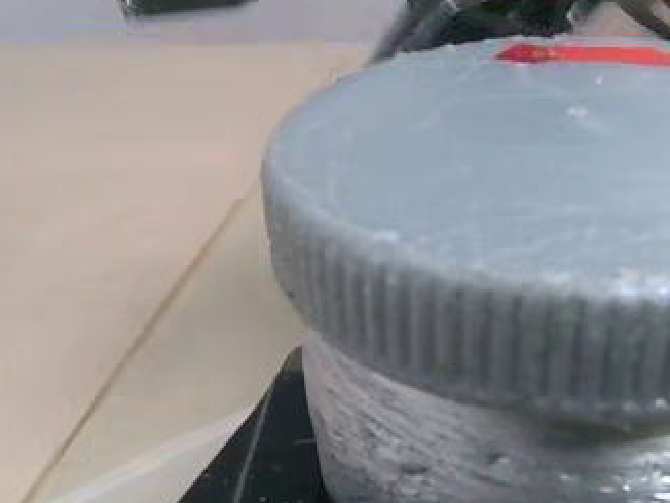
Q: Could you estimate how far the point at (x=159, y=411) is from the camera? Answer in mm.
A: Its depth is about 329 mm.
Q: Can you tell how far the point at (x=391, y=148) is from the camera? Answer in mm.
A: Roughly 61 mm.
Q: Give me the range from the camera to the point at (x=434, y=140). Answer in mm.
A: Close to 61 mm.
Q: distance from the point at (x=603, y=118) to the point at (x=399, y=436)? Answer in mm.
A: 29 mm or so.
Q: Distance between the point at (x=391, y=148) and the point at (x=434, y=140) please
Answer in mm.
A: It's about 3 mm.
Q: The point at (x=313, y=356) is how far from the camera? Answer in mm.
A: Its depth is about 63 mm.
Q: Could you estimate how far the point at (x=399, y=436) is from the camera? Answer in mm.
A: 56 mm or so.
Q: How far is the point at (x=426, y=136) from where the picture was taken? Answer in mm.
A: 62 mm, roughly.
